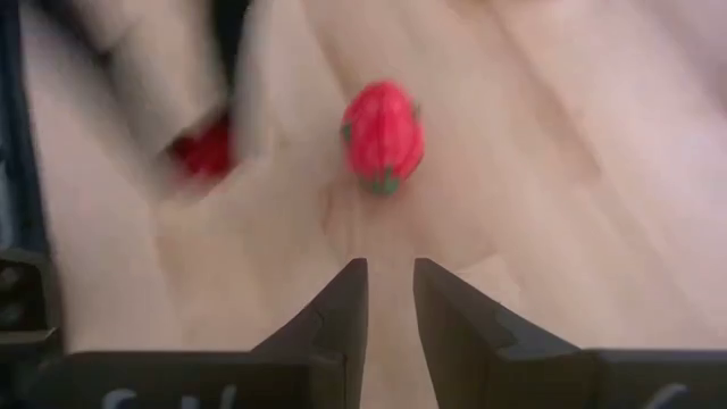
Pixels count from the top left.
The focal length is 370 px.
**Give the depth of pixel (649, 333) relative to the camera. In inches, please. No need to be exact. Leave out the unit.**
8

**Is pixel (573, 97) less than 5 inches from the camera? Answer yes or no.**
no

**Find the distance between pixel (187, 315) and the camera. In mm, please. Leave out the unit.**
204

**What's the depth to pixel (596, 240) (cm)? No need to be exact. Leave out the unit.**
23

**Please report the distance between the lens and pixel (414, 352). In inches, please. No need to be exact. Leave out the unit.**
8

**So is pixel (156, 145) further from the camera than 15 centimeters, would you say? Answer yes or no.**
yes

